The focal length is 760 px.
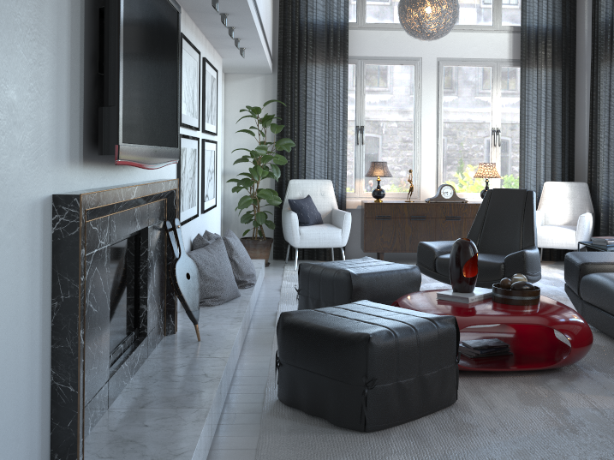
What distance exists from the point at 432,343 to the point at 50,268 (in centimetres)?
154

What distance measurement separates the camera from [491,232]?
5576 millimetres

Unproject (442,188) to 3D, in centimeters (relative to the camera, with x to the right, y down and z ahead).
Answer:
(133, -40, 739)

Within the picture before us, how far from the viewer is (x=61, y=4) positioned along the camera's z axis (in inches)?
85.4

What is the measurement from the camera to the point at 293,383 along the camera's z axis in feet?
10.4

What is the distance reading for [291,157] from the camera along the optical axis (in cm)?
764

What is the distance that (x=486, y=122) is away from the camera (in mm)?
7755

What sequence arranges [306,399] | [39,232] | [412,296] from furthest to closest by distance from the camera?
[412,296]
[306,399]
[39,232]

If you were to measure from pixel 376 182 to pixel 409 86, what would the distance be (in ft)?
3.45

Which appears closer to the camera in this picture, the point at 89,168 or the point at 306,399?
the point at 89,168

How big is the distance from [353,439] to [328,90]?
17.0 feet

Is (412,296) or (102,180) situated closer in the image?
(102,180)

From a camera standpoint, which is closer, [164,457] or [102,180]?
[164,457]

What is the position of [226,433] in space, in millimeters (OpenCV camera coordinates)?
(-297, 752, 2927)

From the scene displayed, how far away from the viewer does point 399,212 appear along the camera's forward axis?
24.0 ft

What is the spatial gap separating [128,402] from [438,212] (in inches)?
195

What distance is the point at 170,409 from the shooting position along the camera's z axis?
2716 mm

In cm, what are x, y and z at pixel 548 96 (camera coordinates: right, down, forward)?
(247, -136, 758)

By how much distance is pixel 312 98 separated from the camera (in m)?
7.59

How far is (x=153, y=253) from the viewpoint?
3.47m

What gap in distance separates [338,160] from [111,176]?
16.3 feet

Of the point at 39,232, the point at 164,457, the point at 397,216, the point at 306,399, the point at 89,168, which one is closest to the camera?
the point at 39,232

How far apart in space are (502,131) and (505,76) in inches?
22.6
